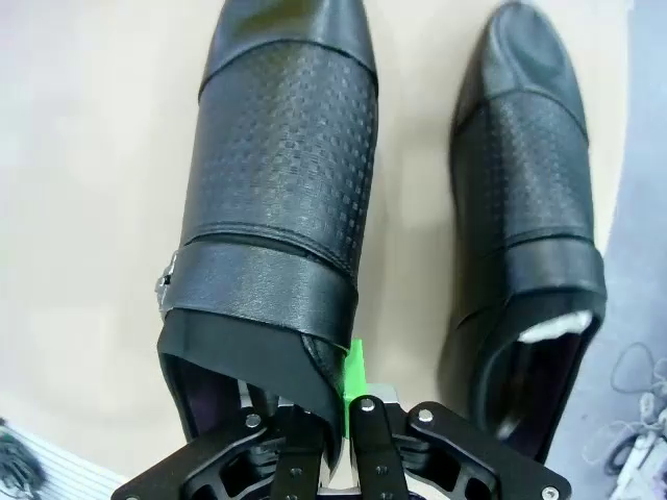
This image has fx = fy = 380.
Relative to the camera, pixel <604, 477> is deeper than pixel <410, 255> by 110.6 centimeters.
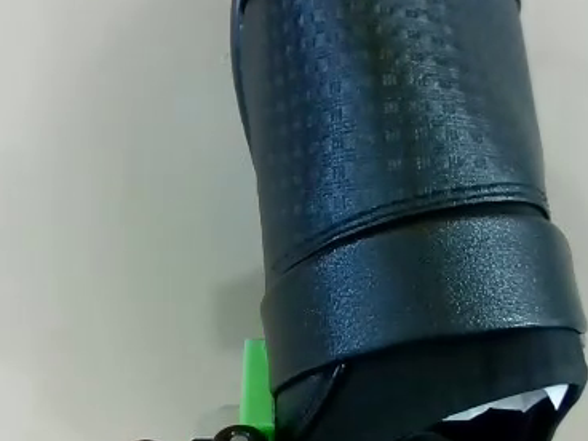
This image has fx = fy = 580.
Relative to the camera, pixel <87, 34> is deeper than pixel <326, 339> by 12.7 centimeters.
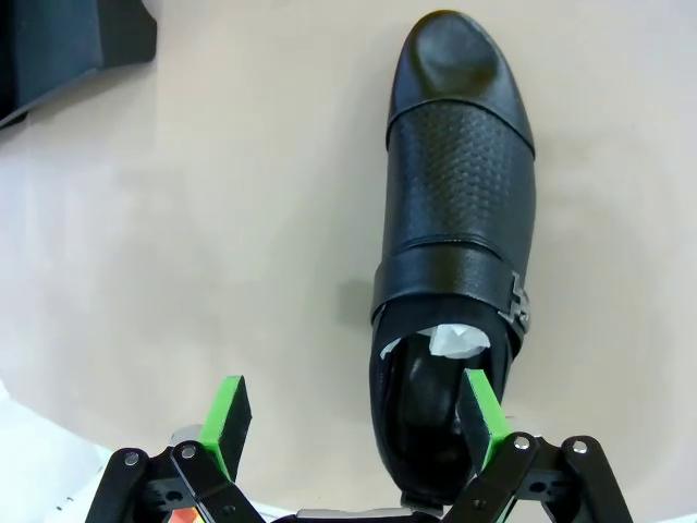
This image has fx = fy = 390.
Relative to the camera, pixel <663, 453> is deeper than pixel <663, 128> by 3.8 centimeters.
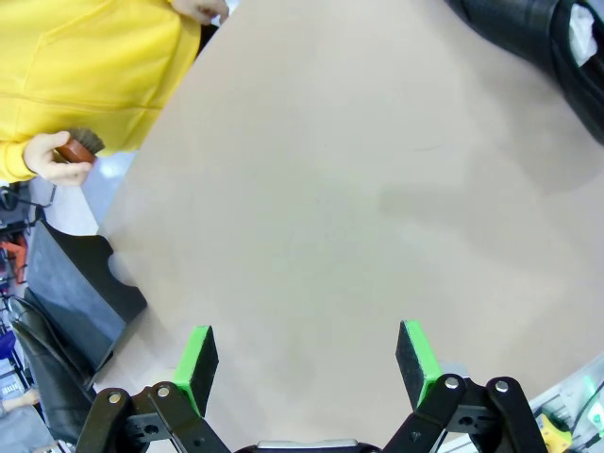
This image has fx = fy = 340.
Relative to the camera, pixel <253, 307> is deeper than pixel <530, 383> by 14.3 centimeters.
